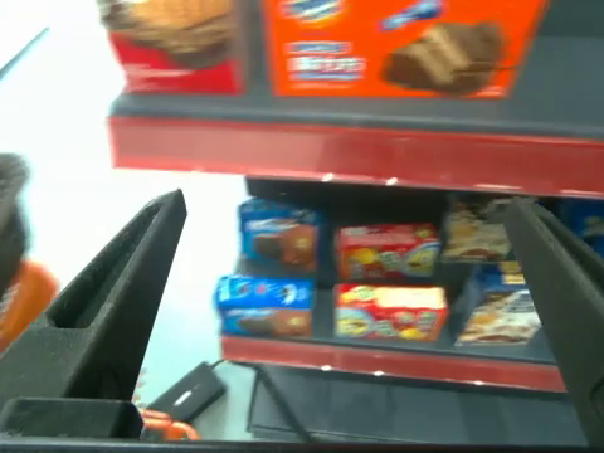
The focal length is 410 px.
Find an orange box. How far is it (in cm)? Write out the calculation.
Location: (355, 48)
Opposite edges: (269, 49), (527, 49)
Size in pixels = 527 - 269 = 258 px
Real size ≈ 15.2 cm
Depth = focal length · real size / size in pixels = 410 · 15.2 / 258 = 24.2 cm
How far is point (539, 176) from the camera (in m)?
0.255
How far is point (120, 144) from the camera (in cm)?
26.5
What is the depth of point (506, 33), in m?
0.231
